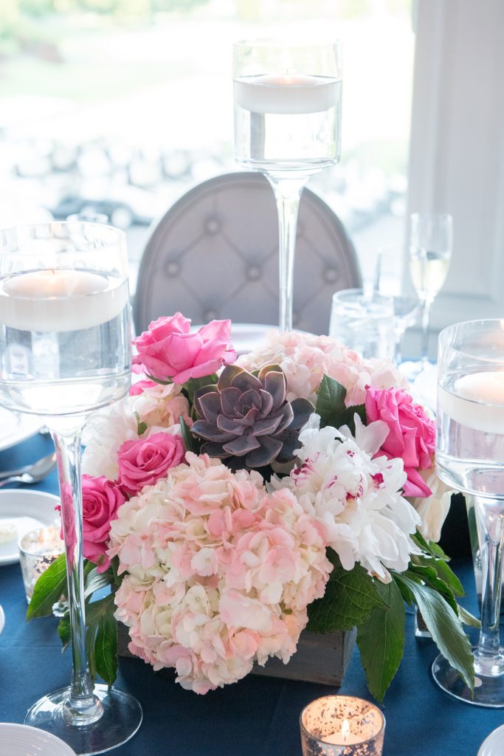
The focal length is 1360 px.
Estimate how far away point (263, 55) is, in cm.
126.2
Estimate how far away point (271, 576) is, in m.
0.97
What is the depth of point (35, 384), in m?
0.94
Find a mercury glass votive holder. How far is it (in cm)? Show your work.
Position in the image: (38, 554)
Endpoints: (26, 600), (49, 526)
Apparent size = sqrt((49 - 26)^2 + (600 - 526)^2) = 77 px
Real size: about 6.7 cm
Distance = focal length * real size / apparent size = 1360 * 6.7 / 77 = 118.3 cm
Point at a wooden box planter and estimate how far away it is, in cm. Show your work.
Position in the image: (302, 664)
Endpoints: (119, 648), (347, 661)
Apparent size = sqrt((347 - 119)^2 + (661 - 648)^2) = 228 px
Real size: about 18.2 cm
Distance = focal length * real size / apparent size = 1360 * 18.2 / 228 = 108.6 cm
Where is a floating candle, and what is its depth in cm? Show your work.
Position in the image: (286, 93)
Endpoints: (234, 93), (339, 93)
Apparent size = 339 - 234 = 105 px
Real size: about 9.6 cm
Distance = focal length * real size / apparent size = 1360 * 9.6 / 105 = 124.3 cm
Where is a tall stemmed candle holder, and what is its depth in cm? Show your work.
Position in the image: (288, 128)
Endpoints: (283, 42), (288, 328)
Apparent size = sqrt((288 - 283)^2 + (328 - 42)^2) = 286 px
Real size: about 26.4 cm
Distance = focal length * real size / apparent size = 1360 * 26.4 / 286 = 125.5 cm
